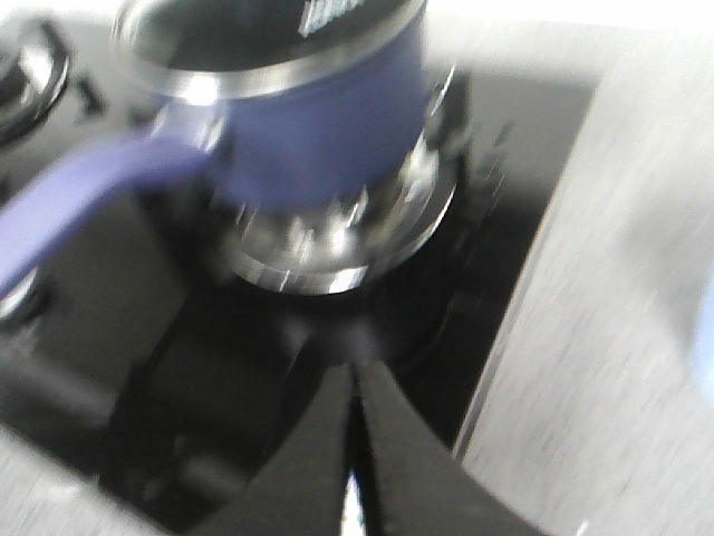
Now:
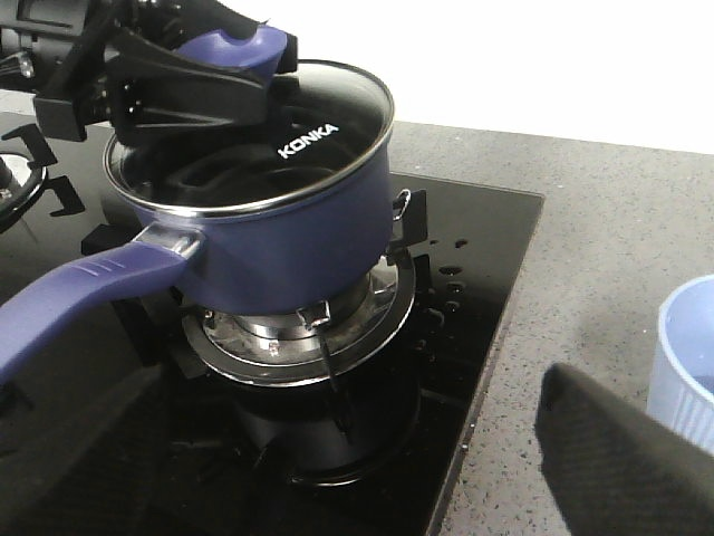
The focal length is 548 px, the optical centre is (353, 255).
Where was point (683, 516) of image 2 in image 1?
on the gripper
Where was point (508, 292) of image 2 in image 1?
[550, 190]
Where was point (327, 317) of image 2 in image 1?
[357, 216]
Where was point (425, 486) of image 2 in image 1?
[459, 387]
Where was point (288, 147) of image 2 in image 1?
[309, 24]
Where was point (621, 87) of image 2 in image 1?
out of view
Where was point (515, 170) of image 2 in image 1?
[562, 56]
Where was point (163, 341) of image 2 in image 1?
[192, 248]
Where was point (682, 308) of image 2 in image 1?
out of view
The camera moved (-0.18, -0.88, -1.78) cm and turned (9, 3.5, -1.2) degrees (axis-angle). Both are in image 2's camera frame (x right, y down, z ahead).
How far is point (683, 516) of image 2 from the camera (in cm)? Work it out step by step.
In image 1: it moves with the camera, so can't triangulate
Depth: about 7.4 cm
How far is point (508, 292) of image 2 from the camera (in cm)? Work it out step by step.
In image 1: (550, 190)
Lens distortion: small
Corrected for the turn = (550, 190) rotated by (-9, -3.5, 1.2) degrees = (512, 281)
Shift in y = 281 - 292 = -11 px
Pixels from centre = 281 - 255 = 26 px
Depth = (focal length * move down - pixels from centre * move ahead) / shift = (548 * (-0.88) - 26 * (-1.78)) / (-11) = (-482.24 - (-46.28)) / (-11) = -435.96 / (-11) = 39.6 cm
